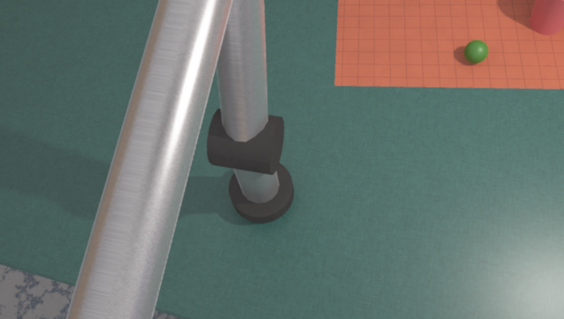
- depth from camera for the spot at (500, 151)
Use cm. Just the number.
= 86.2
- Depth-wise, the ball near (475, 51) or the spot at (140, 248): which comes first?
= spot at (140, 248)
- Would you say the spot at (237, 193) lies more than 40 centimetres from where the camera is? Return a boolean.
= True
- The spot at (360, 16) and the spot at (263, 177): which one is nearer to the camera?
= spot at (263, 177)
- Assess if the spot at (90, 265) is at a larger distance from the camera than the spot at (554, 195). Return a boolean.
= False
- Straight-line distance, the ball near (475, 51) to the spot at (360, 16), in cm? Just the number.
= 23.1
